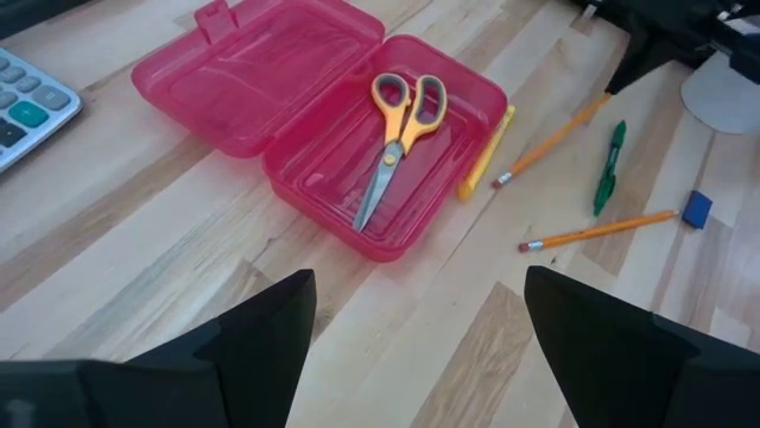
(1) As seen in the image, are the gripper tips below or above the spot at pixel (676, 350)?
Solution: above
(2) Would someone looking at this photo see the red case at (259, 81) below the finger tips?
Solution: no
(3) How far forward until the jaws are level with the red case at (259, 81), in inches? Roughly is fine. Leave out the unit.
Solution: 12
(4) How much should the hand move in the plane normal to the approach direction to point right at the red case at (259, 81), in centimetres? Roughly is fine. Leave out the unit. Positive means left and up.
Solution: (13, 5)
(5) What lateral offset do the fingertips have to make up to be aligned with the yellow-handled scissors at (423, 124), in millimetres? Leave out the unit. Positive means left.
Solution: -27
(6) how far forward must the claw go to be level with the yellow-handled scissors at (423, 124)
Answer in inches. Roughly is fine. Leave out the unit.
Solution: 11
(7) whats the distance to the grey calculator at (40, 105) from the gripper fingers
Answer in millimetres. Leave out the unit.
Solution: 370
